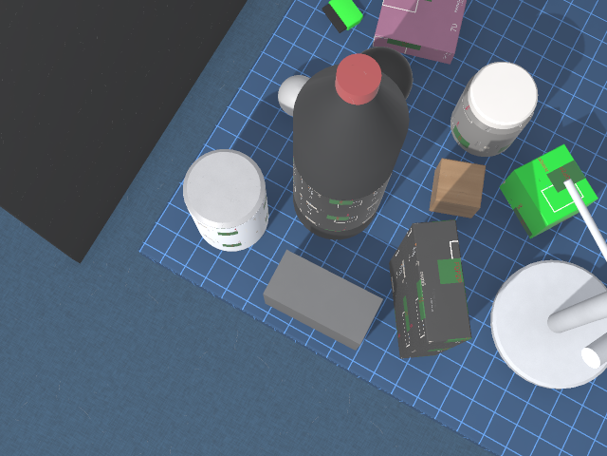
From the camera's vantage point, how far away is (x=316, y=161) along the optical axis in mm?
614

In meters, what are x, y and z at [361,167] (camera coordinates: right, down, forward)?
(0.043, -0.045, 0.609)

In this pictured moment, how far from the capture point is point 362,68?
0.547m

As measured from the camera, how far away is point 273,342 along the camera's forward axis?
1.662 metres

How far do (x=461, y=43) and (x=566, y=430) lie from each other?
1.359 feet

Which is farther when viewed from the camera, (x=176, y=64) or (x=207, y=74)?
(x=207, y=74)

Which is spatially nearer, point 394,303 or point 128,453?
point 394,303

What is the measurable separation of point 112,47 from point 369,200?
2.462 feet

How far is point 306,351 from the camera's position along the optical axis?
1.658 meters

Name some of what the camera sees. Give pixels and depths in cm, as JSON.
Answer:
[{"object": "jar", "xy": [494, 108], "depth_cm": 77.2}, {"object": "cube", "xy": [457, 188], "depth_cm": 80.7}]

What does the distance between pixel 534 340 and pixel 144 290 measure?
40.82 inches

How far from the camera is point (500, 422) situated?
800 mm

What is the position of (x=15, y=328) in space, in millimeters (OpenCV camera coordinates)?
(-580, 202, 1663)

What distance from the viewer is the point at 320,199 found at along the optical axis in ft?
2.319

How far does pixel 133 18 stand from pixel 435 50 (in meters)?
0.645

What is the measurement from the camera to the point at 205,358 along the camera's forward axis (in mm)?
1653

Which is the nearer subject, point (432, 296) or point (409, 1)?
point (432, 296)

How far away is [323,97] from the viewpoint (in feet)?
1.909
